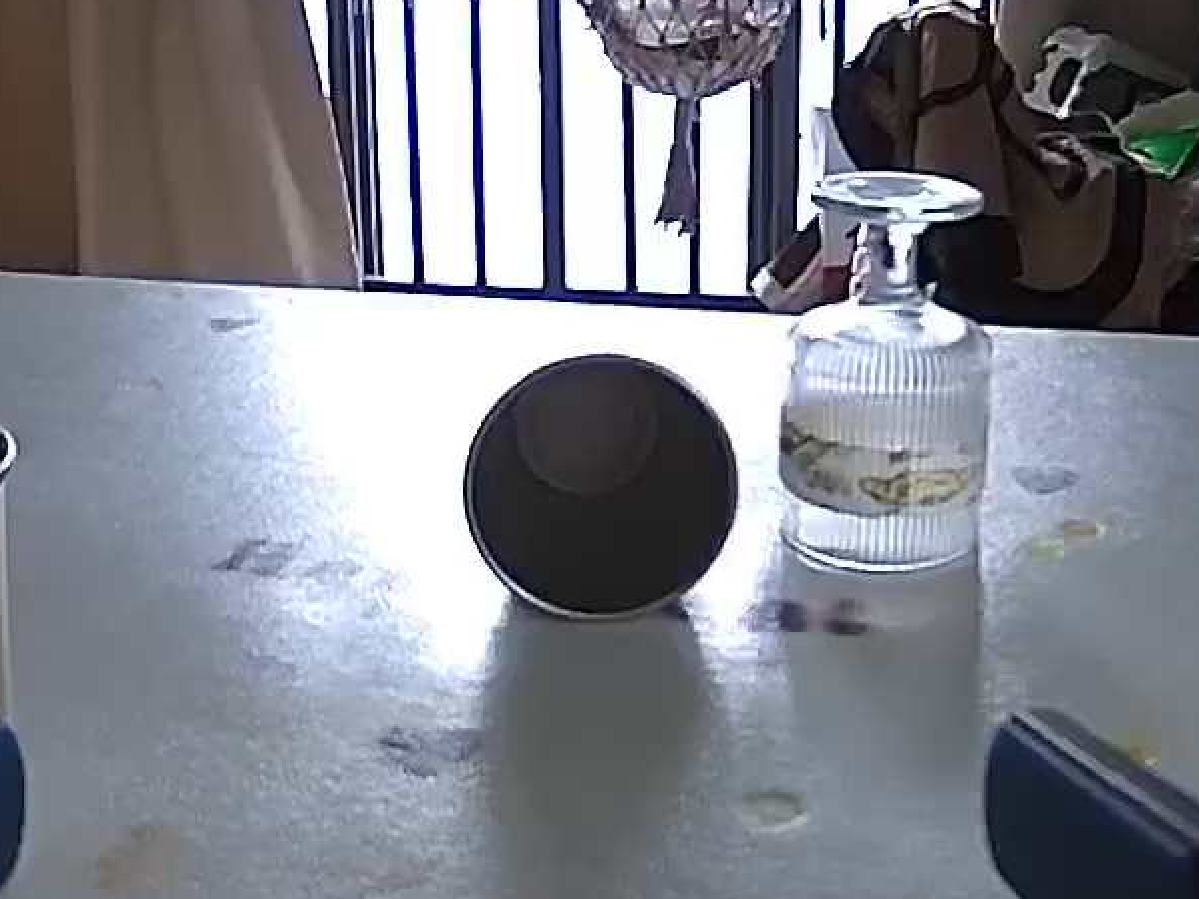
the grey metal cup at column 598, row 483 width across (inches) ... 3
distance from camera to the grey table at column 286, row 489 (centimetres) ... 57
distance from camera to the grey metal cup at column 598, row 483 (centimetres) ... 46
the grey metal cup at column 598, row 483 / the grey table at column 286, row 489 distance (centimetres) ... 16
